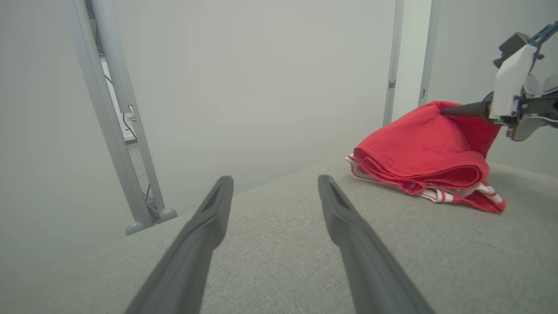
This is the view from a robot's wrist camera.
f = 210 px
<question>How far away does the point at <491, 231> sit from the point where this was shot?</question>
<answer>23.2 centimetres</answer>
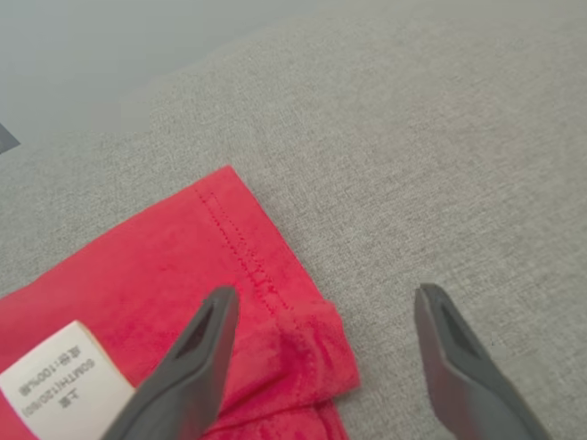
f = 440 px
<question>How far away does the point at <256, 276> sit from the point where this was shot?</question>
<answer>14.8 centimetres</answer>
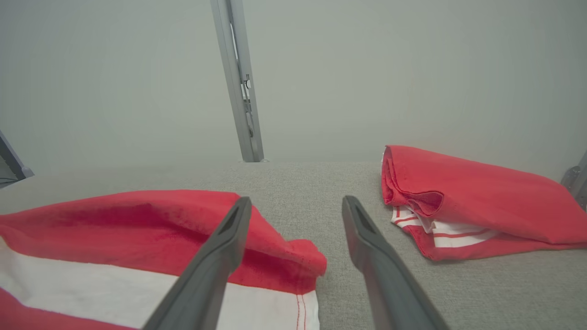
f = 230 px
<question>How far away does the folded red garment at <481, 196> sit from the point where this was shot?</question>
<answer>25.0 centimetres</answer>
